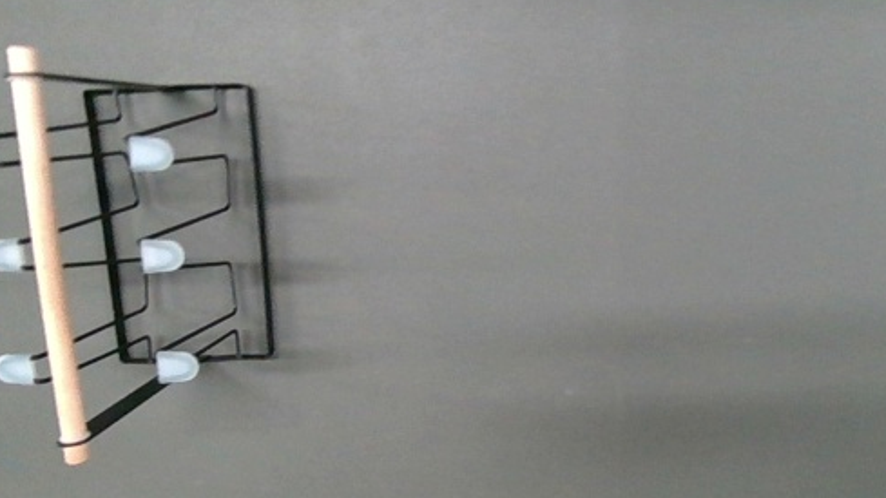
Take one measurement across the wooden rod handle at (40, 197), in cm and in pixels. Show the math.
Real size ≈ 24.3 cm
Edges: (20, 46), (77, 464)
Size in the image = √((77 − 20)² + (464 − 46)²) = 422 px
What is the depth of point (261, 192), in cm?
57.4
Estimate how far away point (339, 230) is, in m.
0.581
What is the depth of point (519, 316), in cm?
59.4
